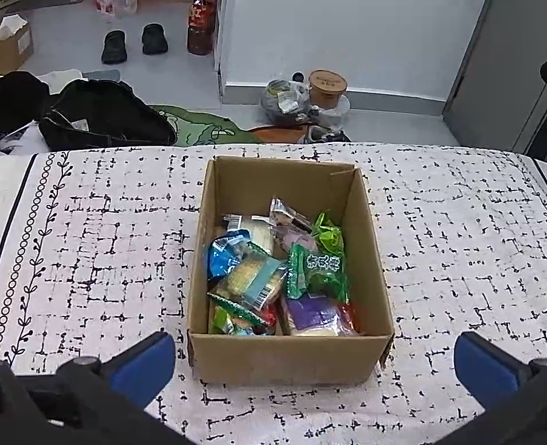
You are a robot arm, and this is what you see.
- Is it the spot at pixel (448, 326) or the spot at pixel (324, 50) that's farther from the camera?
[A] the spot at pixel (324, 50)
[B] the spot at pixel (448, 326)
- [A] the spot at pixel (324, 50)
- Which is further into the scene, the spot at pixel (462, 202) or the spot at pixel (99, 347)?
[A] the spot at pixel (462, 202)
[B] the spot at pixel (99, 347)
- [A] the spot at pixel (462, 202)
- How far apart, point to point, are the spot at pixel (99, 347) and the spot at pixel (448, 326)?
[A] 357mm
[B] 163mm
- [A] 357mm
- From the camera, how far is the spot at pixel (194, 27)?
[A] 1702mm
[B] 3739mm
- [A] 1702mm
